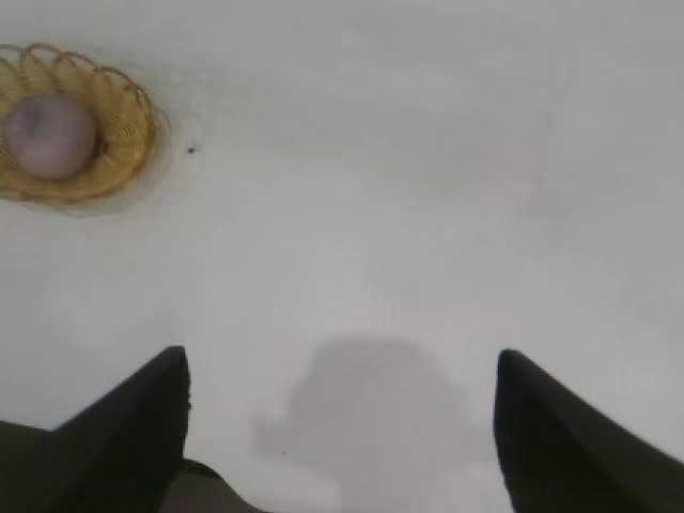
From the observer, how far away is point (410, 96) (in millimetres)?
419

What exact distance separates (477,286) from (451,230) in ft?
0.147

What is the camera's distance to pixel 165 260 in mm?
395

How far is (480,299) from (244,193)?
0.610 ft

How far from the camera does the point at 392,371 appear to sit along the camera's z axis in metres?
0.373

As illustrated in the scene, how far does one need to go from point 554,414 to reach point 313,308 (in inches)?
11.74

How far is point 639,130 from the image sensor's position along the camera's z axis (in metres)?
0.418

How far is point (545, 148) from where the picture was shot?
415 millimetres

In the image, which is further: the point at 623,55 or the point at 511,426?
the point at 623,55

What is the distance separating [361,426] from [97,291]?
207mm

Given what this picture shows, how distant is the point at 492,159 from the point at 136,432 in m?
0.363

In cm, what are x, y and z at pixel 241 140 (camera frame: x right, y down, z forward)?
(-7.8, -7.8, 41.1)

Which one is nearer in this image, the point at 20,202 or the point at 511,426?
the point at 511,426

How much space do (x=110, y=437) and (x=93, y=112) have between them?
0.389 meters

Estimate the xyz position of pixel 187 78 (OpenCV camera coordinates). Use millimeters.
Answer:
(-121, -128, 424)

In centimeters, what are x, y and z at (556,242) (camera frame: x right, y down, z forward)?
(15.2, -0.2, 39.7)

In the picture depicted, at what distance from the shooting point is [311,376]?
0.373 m

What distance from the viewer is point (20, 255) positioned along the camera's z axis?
396mm

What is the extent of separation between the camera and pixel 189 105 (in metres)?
0.419

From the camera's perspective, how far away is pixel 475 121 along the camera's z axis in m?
0.418
